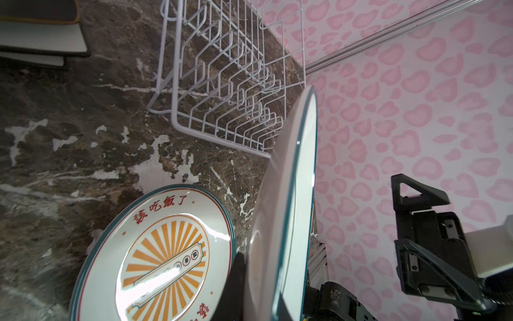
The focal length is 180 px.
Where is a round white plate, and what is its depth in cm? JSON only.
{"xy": [155, 269], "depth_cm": 22.2}
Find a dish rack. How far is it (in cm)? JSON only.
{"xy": [232, 78], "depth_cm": 40.3}
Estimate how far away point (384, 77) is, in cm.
67.3
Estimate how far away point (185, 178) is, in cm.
28.6
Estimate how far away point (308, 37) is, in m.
0.666
